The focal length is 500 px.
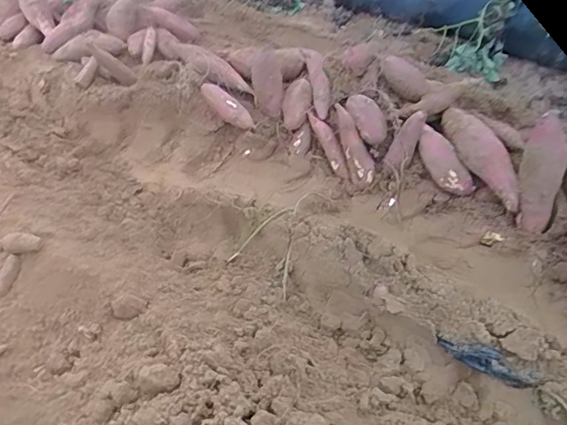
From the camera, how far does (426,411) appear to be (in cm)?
86.2

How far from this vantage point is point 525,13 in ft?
3.519

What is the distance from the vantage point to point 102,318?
3.202 feet

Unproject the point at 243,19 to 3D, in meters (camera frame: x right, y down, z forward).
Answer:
(-0.164, -0.791, 2.043)

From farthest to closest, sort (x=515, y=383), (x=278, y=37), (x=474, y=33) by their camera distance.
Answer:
(x=278, y=37), (x=474, y=33), (x=515, y=383)

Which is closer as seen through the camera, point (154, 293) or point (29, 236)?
point (154, 293)

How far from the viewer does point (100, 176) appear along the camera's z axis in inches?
51.51

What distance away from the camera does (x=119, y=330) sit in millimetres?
941

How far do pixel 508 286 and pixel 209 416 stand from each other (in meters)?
0.667

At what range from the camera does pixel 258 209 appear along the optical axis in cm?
113.1

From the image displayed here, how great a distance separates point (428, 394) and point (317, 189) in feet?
1.746

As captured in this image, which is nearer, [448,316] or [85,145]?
[448,316]

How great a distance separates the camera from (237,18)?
2077 mm

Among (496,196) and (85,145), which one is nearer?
(496,196)

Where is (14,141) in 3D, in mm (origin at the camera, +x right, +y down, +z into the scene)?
(-774, -204, 1444)

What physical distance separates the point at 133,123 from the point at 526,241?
3.589ft

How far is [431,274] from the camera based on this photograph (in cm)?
92.1

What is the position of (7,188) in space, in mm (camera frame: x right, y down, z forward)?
(-719, -61, 1304)

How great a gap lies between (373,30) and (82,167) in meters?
1.054

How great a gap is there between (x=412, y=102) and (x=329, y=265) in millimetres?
473

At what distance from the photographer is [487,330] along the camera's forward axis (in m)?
0.841

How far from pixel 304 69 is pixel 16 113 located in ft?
2.938

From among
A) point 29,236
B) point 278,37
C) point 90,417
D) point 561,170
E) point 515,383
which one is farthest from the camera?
point 278,37
